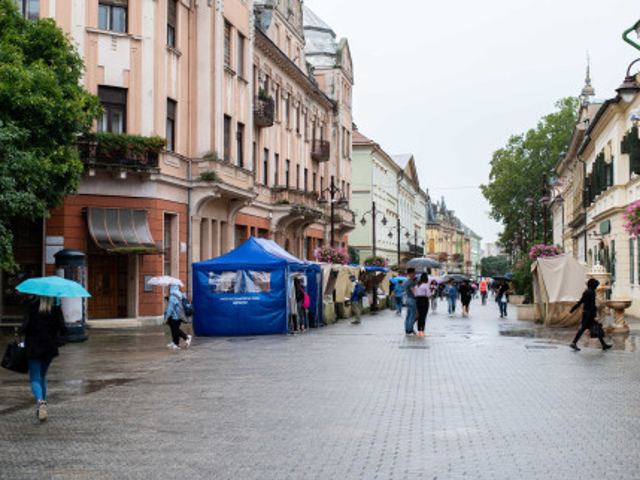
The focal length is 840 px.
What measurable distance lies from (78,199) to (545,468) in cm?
2306

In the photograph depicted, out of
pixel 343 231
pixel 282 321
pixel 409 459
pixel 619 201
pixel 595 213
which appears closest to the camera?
pixel 409 459

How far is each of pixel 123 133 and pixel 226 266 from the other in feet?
21.5

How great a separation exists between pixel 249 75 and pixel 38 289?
96.9 feet

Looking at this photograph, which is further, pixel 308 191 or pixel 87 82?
pixel 308 191

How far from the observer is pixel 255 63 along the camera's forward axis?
135 feet

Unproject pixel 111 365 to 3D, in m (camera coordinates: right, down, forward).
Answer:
(-4.20, 2.54, 17.02)

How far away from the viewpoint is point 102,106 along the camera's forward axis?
27.0m

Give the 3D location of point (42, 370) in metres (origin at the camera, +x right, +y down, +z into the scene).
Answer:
(-3.53, 1.66, 10.78)

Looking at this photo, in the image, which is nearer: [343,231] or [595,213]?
[595,213]

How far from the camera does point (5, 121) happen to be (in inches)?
848

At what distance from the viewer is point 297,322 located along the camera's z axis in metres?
27.1

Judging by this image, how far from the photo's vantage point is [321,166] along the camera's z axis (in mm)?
57765

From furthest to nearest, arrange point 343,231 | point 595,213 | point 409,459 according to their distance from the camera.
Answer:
point 343,231
point 595,213
point 409,459

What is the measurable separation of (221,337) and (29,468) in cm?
1731

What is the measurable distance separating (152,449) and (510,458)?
3.58 metres

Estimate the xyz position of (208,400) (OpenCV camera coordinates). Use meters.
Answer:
(-1.59, 2.28, 12.00)

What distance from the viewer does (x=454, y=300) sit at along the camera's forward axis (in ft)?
144

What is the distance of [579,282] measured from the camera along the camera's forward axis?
94.4ft

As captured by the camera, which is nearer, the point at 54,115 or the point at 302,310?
the point at 54,115

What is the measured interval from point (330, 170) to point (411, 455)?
52.3 m

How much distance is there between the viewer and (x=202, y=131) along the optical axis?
3293cm

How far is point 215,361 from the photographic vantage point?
1768cm
